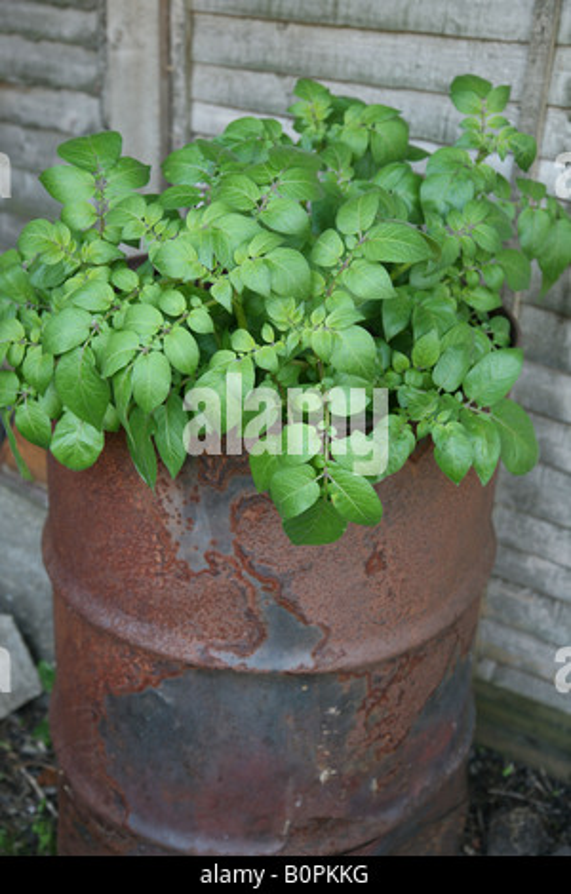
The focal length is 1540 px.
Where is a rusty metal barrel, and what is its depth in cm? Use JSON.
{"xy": [261, 666], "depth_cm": 210.6}
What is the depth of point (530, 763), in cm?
291.7
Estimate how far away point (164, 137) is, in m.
2.930
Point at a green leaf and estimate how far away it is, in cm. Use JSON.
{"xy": [172, 434], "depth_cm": 192.5}
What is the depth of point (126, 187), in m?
2.032
